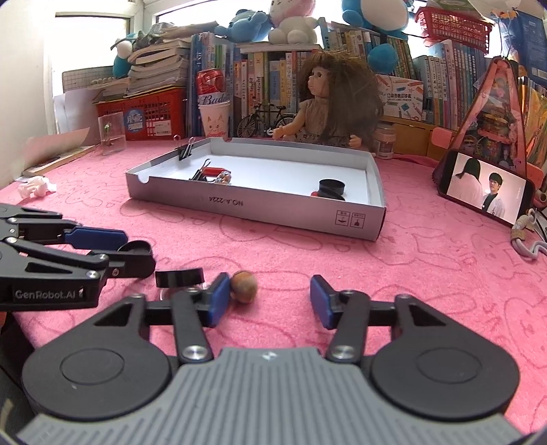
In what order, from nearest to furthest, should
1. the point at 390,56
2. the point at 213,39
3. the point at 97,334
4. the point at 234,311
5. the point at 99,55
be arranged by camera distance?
the point at 97,334
the point at 234,311
the point at 390,56
the point at 213,39
the point at 99,55

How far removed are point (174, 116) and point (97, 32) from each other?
1.834 ft

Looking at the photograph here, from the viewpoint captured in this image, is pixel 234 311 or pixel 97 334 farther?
pixel 234 311

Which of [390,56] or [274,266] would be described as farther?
[390,56]

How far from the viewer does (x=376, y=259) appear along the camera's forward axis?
201 millimetres

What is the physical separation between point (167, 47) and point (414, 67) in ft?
2.117

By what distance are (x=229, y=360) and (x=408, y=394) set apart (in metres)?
0.042

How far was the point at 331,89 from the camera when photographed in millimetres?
425

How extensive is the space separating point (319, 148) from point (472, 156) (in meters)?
0.261

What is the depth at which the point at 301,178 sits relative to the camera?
0.362 metres

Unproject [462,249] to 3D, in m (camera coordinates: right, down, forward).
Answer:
(0.198, 0.032, 0.208)

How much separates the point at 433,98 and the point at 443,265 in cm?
46.6

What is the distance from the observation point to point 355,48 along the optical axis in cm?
50.2

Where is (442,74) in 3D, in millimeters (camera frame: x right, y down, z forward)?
(394, -331, 414)

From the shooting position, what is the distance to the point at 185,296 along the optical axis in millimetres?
89

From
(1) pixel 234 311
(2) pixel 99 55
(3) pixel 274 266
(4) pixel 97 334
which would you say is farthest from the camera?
(2) pixel 99 55

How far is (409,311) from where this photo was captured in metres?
0.078

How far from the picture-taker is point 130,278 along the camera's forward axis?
0.516 feet

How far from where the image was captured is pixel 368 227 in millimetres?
218

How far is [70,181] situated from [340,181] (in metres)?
0.478

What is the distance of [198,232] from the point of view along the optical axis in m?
0.232

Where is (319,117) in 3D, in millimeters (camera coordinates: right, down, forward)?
(99, -203, 481)

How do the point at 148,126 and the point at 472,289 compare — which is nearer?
the point at 472,289
